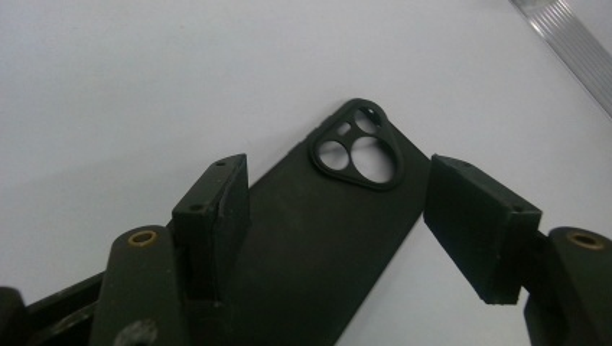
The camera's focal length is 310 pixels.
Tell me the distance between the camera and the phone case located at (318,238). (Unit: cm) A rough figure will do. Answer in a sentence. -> The phone case located at (318,238) sits 15 cm from the camera.
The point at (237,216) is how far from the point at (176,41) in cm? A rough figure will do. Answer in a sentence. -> The distance separating the point at (176,41) and the point at (237,216) is roughly 14 cm.
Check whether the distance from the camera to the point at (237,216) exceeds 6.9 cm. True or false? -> true
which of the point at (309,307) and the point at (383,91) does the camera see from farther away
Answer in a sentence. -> When the point at (309,307) and the point at (383,91) are compared by camera distance, the farther is the point at (383,91).
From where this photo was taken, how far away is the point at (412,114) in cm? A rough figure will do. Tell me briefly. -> The point at (412,114) sits 22 cm from the camera.
